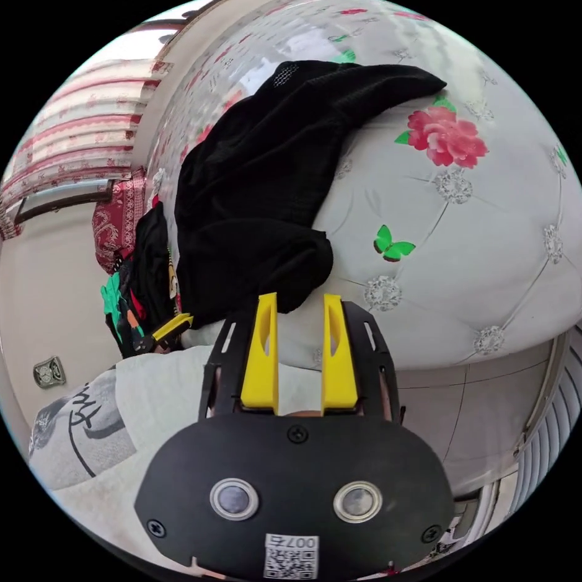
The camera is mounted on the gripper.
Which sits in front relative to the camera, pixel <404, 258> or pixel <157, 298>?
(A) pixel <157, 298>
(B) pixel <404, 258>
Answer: (B)
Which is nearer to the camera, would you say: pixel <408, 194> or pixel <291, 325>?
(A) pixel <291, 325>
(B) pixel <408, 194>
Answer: (B)
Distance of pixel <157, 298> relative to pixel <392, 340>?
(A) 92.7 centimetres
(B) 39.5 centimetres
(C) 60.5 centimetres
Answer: (A)
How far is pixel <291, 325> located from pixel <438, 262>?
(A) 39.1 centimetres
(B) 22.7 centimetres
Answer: (B)
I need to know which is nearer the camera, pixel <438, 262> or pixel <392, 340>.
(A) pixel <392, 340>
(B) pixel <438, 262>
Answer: (B)
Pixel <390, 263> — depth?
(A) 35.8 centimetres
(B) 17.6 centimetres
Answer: (B)
